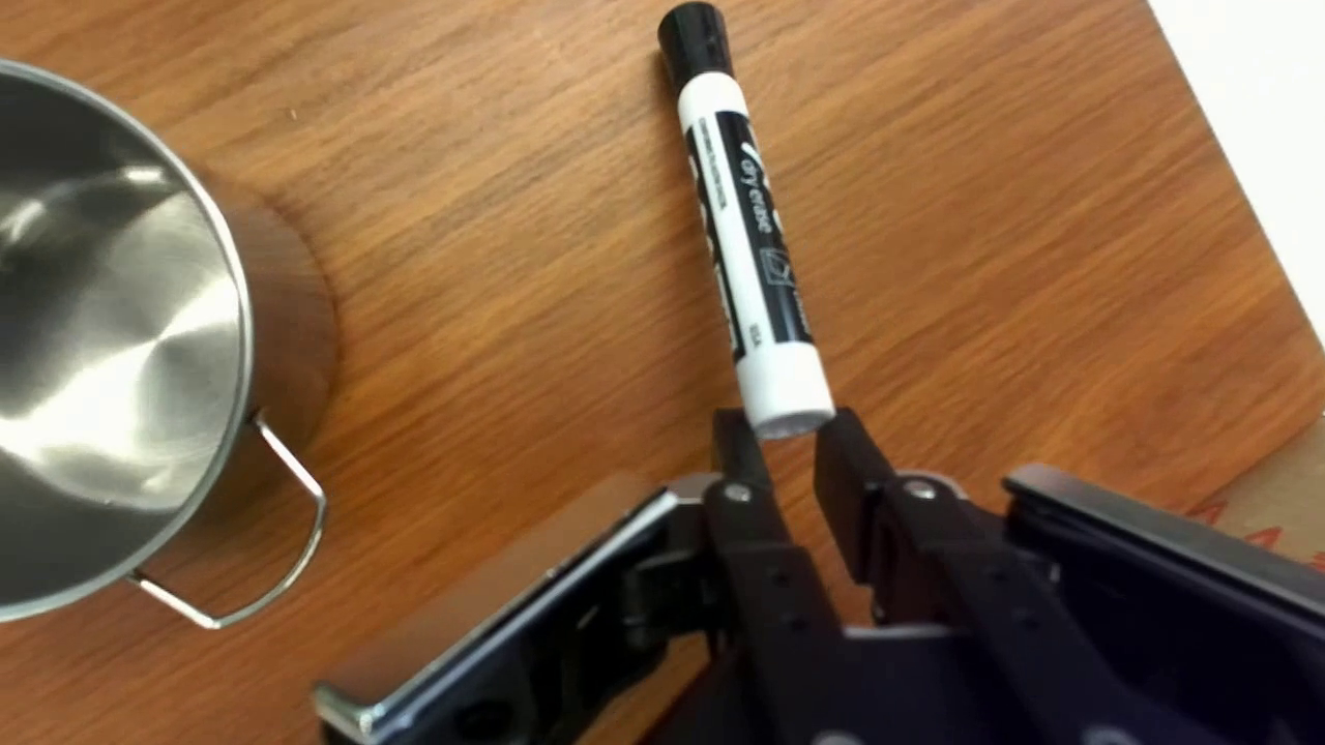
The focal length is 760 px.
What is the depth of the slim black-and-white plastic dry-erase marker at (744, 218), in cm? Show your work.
Actual span: about 1.7 cm
Endpoints: (705, 228), (775, 211)
Span in pixels = sqrt((775 - 705)^2 + (228 - 211)^2) = 72 px
Depth = focal length * actual span / span in pixels = 760 * 1.7 / 72 = 17.9 cm
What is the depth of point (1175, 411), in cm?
24.3
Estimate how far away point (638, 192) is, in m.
0.213
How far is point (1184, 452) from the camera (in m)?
0.244
